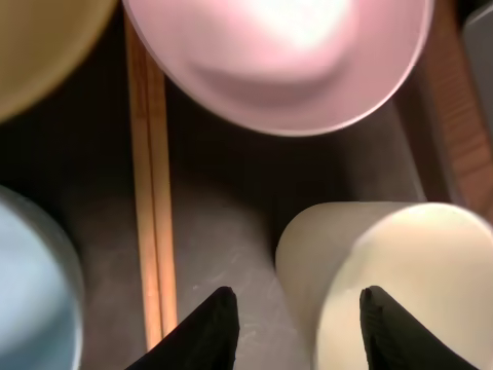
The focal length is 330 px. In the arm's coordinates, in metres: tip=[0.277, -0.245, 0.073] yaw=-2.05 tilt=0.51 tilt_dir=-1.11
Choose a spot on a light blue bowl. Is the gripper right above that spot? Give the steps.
Light blue bowl: pixel (23, 272)
Going straight down, the gripper lands at: (245, 242)
Error right in the image ≈ -0.096 m
Error up in the image ≈ -0.007 m
Image right, in the arm's axes = (cos(yaw), sin(yaw)) = (cos(-2.05), sin(-2.05)) = (-0.461, -0.887)
Image up, in the arm's axes = (-sin(yaw), cos(yaw)) = (0.887, -0.461)
Move = error right × image right + error up × image up = -0.096 × (-0.461, -0.887) + (-0.007) × (0.887, -0.461) = (0.038, 0.088) m
Goal = tip + move = (0.277, -0.245) + (0.038, 0.088) = (0.315, -0.157) m
Length of the move = √(0.038² + 0.088²) = 0.096 m
Lined up (within 0.02 m)? 0.096 ≥ 0.02, so no
